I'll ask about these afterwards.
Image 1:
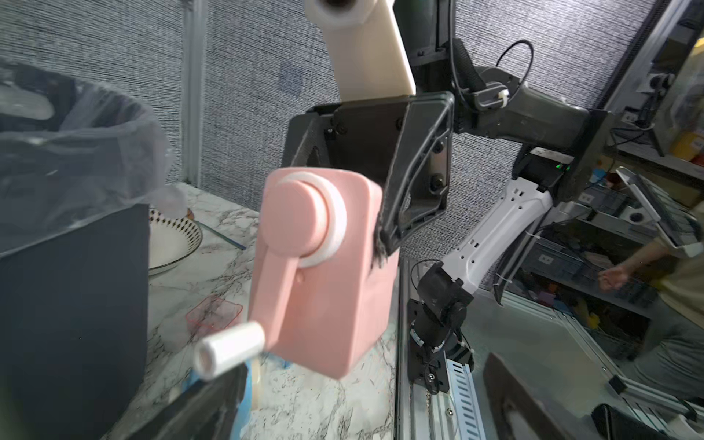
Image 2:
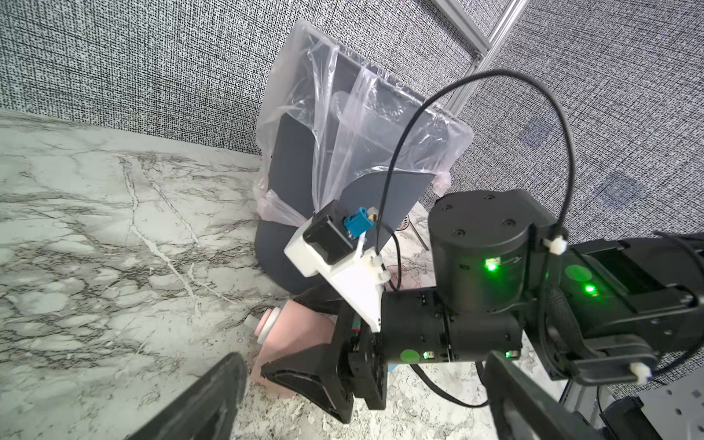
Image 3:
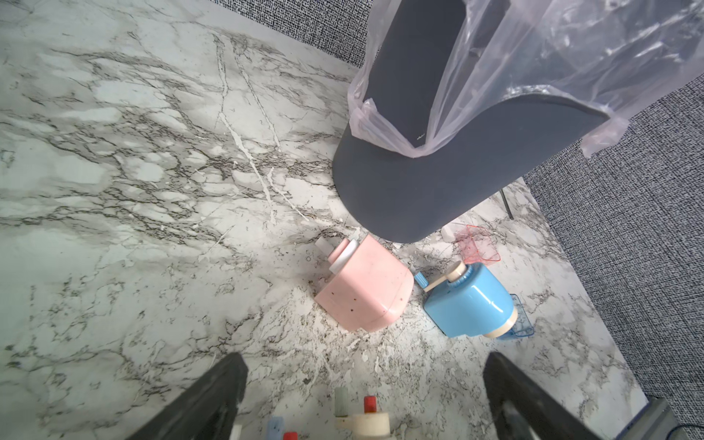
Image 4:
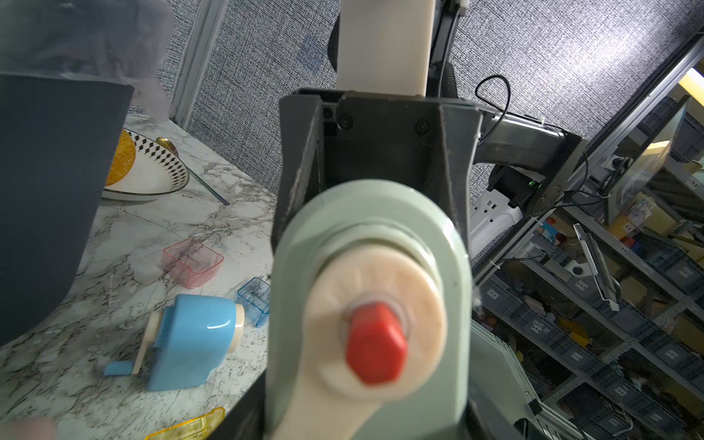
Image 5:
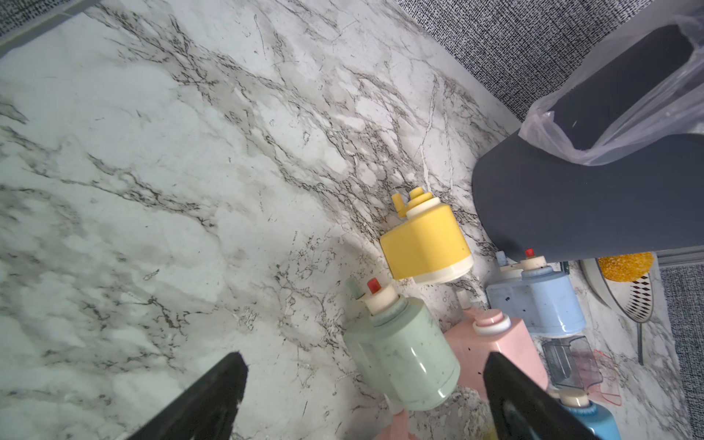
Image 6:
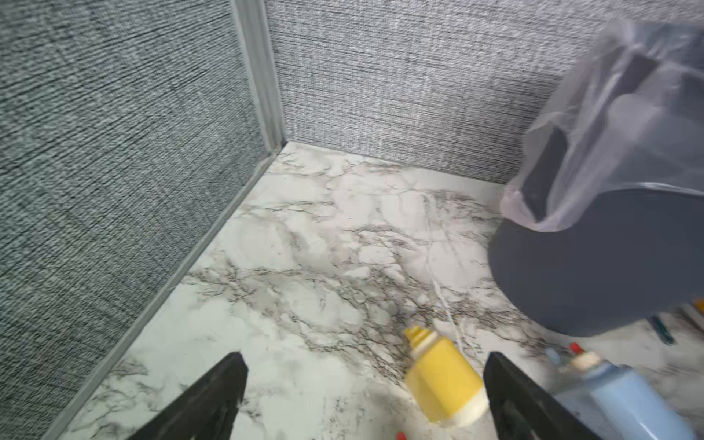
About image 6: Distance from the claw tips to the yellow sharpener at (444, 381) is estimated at 16.3 centimetres.
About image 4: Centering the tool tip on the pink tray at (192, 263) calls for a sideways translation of 24.5 centimetres to the left.
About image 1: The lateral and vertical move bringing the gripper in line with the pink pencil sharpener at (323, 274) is 1.4 centimetres to the left and 3.0 centimetres up.
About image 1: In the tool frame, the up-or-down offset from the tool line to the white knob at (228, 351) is 2.4 centimetres up.
